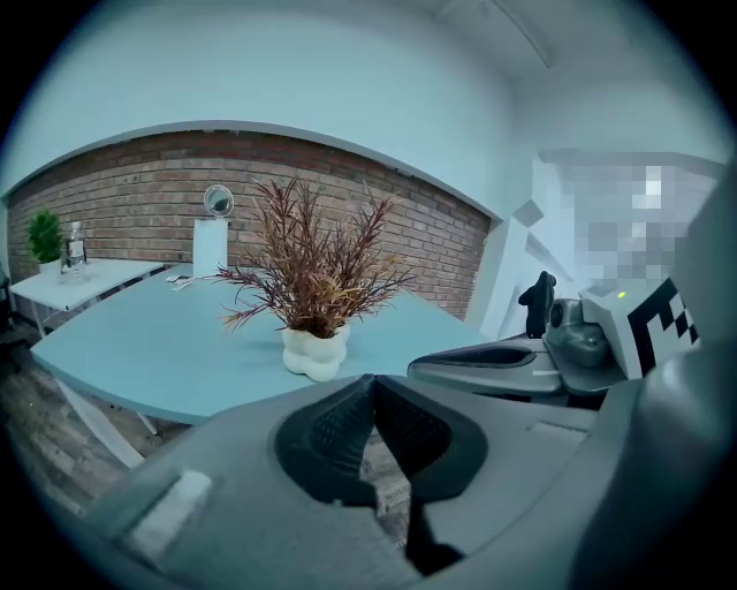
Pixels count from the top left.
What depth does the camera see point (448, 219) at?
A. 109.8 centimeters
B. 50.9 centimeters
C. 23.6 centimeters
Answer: A
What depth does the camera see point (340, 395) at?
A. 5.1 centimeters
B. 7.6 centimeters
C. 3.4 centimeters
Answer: B
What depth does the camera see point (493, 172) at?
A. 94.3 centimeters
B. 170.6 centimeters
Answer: A
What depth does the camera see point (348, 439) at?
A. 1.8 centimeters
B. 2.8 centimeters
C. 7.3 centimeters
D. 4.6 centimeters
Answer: C
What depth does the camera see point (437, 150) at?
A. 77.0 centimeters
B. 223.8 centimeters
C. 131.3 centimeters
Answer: A
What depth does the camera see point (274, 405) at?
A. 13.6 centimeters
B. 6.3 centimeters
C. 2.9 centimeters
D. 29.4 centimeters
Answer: B
